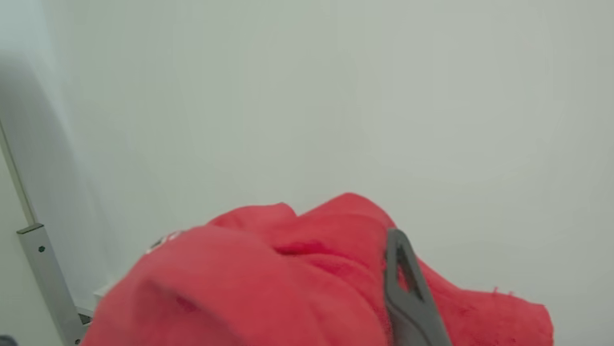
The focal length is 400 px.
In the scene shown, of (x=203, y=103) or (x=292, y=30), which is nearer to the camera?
(x=292, y=30)

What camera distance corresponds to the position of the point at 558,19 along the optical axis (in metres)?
0.407

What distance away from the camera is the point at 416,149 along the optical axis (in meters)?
0.534

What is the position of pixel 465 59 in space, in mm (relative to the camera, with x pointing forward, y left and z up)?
(472, -195, 143)

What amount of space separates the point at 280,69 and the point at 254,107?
8.1cm

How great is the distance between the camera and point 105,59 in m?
0.820

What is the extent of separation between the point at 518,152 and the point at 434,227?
161mm

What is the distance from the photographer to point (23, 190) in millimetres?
847

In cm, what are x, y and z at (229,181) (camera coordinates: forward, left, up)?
(73.7, 13.8, -1.8)

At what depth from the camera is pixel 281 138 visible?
651 mm

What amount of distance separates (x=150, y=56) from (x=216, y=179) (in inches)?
9.34

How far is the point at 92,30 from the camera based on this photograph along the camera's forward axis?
81.5 centimetres

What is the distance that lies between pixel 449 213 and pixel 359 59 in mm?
250

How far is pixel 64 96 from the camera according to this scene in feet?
3.015

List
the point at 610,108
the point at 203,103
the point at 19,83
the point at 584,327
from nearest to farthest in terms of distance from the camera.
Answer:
the point at 610,108 < the point at 584,327 < the point at 203,103 < the point at 19,83

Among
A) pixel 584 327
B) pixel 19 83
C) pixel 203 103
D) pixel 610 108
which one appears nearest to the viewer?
pixel 610 108

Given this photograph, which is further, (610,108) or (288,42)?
(288,42)

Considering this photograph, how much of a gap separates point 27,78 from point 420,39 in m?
0.887

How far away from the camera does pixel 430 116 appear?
1.684 feet

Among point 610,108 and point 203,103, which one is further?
point 203,103

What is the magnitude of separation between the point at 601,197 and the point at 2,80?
124.1 centimetres

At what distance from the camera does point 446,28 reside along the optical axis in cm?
47.7

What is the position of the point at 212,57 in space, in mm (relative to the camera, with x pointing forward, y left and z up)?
(681, 148, 183)
